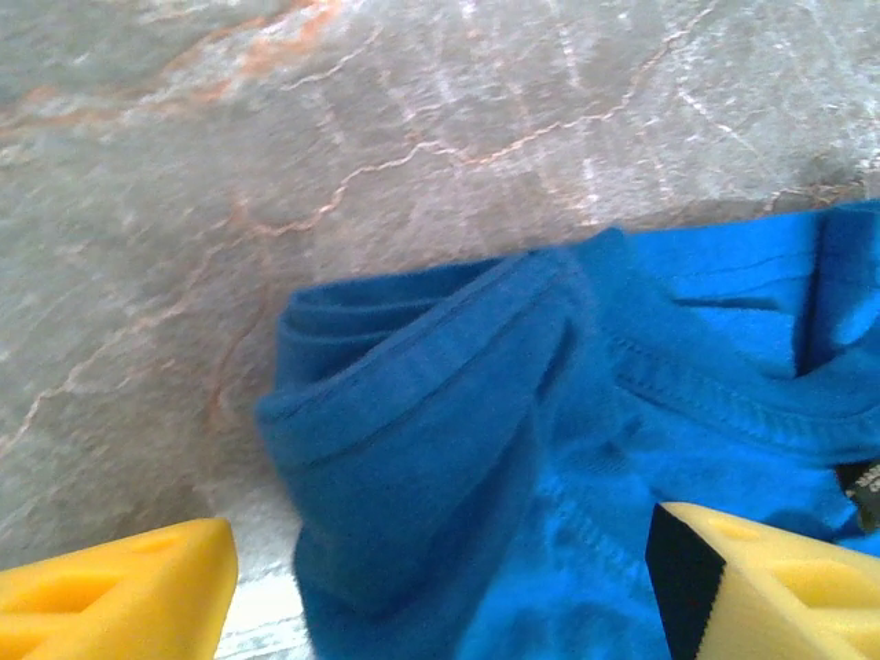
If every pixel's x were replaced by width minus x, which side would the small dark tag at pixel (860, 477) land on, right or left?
left

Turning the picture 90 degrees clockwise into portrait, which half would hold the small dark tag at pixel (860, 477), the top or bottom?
bottom

